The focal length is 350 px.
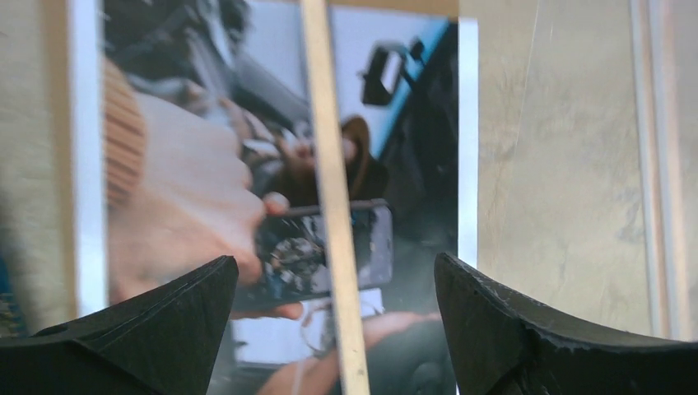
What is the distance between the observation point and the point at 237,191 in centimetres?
26.0

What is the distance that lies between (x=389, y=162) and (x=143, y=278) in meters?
0.200

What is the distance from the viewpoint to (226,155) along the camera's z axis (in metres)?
0.258

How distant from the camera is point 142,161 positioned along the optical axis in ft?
0.807

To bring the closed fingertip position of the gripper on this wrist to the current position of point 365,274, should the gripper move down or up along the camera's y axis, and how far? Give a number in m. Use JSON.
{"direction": "down", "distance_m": 0.033}

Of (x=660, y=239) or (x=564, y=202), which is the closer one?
(x=564, y=202)

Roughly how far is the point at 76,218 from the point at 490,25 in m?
0.354

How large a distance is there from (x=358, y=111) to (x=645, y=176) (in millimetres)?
294

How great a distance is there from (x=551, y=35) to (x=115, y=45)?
35.2 cm

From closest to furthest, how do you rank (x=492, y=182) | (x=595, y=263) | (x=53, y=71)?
(x=53, y=71)
(x=492, y=182)
(x=595, y=263)

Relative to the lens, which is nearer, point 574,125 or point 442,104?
point 442,104

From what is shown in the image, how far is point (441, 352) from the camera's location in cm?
29.7

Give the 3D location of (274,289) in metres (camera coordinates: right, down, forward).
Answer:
(-0.061, 0.067, 0.268)

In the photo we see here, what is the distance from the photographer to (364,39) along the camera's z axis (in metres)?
0.275

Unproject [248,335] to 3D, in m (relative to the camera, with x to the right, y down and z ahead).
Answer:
(-0.079, 0.101, 0.265)

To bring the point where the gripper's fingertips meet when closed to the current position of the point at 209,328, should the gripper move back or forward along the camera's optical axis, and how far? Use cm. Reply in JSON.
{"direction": "back", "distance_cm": 3.1}

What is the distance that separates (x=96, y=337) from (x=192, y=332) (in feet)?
0.134

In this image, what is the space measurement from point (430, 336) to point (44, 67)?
1.131ft

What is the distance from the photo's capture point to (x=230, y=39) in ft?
0.839

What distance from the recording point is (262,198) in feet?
0.866

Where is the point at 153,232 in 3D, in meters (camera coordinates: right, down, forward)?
(-0.142, 0.022, 0.249)

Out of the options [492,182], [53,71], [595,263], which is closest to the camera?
[53,71]

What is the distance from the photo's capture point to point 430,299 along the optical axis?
29.4cm

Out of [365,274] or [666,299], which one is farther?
[666,299]

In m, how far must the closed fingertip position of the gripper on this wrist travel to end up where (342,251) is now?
0.126

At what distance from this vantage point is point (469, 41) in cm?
29.5

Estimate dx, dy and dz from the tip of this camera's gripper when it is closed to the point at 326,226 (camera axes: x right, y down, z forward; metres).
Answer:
(-0.014, -0.005, 0.125)
